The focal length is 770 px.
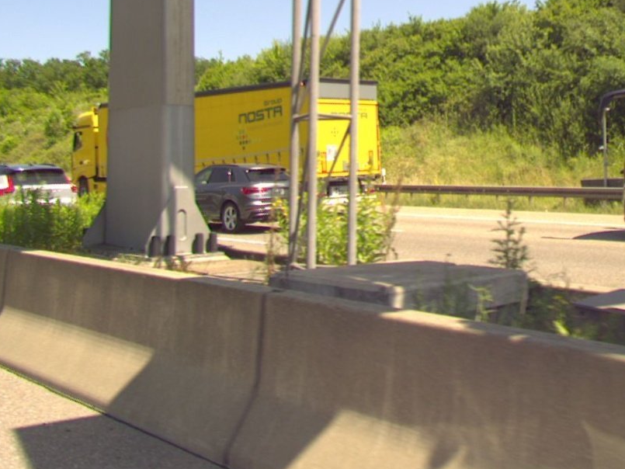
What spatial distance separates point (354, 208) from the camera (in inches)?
220

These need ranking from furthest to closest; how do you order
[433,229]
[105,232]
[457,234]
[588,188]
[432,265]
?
[588,188], [433,229], [457,234], [432,265], [105,232]

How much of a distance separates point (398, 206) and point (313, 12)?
1.43 meters

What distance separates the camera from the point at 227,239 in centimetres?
1743

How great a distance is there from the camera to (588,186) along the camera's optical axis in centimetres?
2515

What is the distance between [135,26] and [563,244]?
9.91m

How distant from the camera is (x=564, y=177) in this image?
2667 centimetres

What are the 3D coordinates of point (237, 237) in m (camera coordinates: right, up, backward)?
(-1.56, -0.05, -17.74)

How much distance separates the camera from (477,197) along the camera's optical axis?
86.2 feet

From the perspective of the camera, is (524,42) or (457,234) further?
(524,42)

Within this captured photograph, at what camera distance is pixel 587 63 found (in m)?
29.1

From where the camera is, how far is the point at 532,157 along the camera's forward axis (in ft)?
94.5

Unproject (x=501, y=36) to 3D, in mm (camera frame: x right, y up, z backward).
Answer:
(8357, 8532, -33029)

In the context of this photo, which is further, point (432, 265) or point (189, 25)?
point (432, 265)

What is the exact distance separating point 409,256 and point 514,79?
869 inches

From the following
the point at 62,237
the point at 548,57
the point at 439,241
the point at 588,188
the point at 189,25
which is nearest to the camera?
the point at 189,25

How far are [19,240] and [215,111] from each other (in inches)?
680

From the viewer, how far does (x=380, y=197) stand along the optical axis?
6079mm

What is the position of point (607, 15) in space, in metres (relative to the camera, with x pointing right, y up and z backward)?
(11.82, 8.52, -29.15)

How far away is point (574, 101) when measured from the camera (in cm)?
2993

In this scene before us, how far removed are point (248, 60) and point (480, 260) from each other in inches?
1889

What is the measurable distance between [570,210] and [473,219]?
11.7ft
